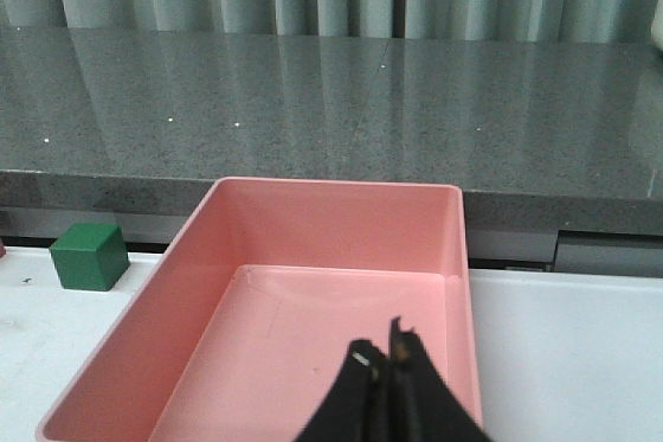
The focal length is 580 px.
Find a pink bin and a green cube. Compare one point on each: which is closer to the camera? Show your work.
Pink bin: pixel (211, 371), depth: about 48.6 cm
Green cube: pixel (90, 258), depth: about 56.8 cm
Depths: 48.6 < 56.8
Closer to the camera: pink bin
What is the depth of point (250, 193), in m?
0.57
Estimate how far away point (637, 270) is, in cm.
61.9
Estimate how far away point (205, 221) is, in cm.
52.8
